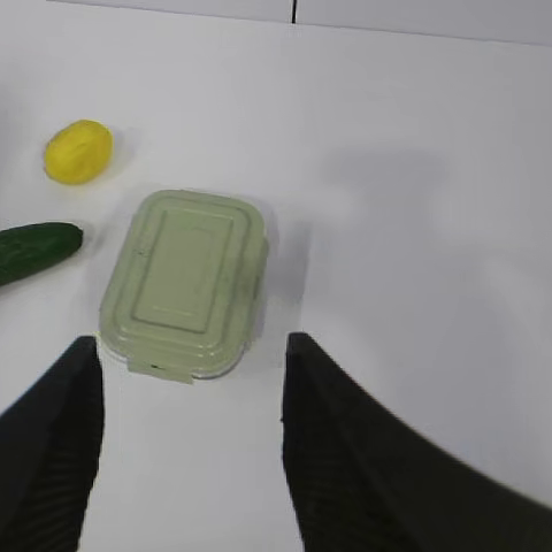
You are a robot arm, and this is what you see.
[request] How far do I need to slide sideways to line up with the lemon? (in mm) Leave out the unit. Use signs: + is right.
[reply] -90
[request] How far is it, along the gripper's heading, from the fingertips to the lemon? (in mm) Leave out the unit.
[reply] 390
